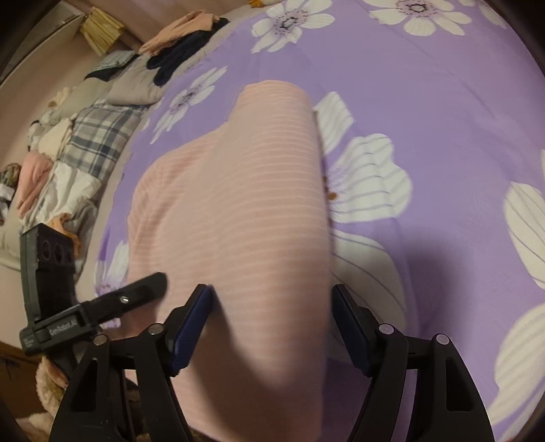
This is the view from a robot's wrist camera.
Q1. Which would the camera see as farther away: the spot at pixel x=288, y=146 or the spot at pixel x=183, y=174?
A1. The spot at pixel x=183, y=174

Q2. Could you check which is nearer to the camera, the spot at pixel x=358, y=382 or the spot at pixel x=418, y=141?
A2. The spot at pixel x=358, y=382

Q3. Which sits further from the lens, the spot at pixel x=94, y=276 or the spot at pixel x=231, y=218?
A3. The spot at pixel x=94, y=276

